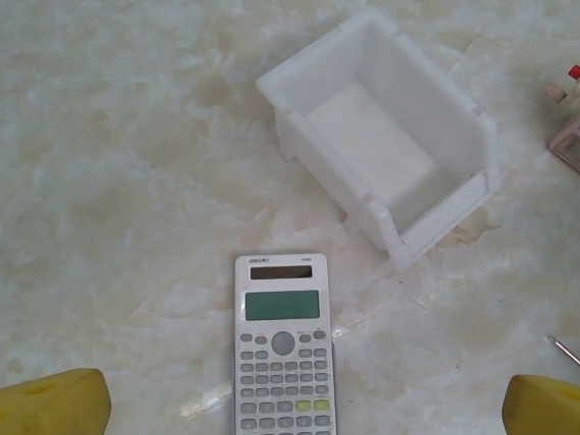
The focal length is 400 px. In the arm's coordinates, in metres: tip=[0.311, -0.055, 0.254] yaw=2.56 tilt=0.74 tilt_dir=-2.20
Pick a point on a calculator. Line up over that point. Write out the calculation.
Calculator: pixel (283, 370)
Where the gripper would land: (292, 372)
Error right in the picture ≈ -0.007 m
Error up in the picture ≈ 0.001 m
Picture right, in the arm's axes = (cos(yaw), sin(yaw)) = (cos(2.56), sin(2.56)) = (-0.836, 0.549)
Picture up, in the arm's axes = (-sin(yaw), cos(yaw)) = (-0.549, -0.836)
Move = error right × picture right + error up × picture up = -0.007 × (-0.836, 0.549) + 0.001 × (-0.549, -0.836) = (0.005, -0.005) m
New position = tip + move = (0.311, -0.055) + (0.005, -0.005) = (0.316, -0.060) m
Length of the move = √(0.005² + (-0.005)²) = 0.007 m
Lined up already (within 0.02 m)? 0.007 < 0.02, so yes
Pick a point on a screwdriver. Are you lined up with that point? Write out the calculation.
Screwdriver: pixel (555, 340)
Where the gripper would land: (292, 372)
Error right in the picture ≈ 0.224 m
Error up in the picture ≈ 0.025 m
Picture right, in the arm's axes = (cos(yaw), sin(yaw)) = (cos(2.56), sin(2.56)) = (-0.836, 0.549)
Picture up, in the arm's axes = (-sin(yaw), cos(yaw)) = (-0.549, -0.836)
Move = error right × picture right + error up × picture up = 0.224 × (-0.836, 0.549) + 0.025 × (-0.549, -0.836) = (-0.201, 0.102) m
New position = tip + move = (0.311, -0.055) + (-0.201, 0.102) = (0.110, 0.047) m
Length of the move = √((-0.201)² + 0.102²) = 0.225 m
Lined up (within 0.02 m)? 0.225 ≥ 0.02, so no
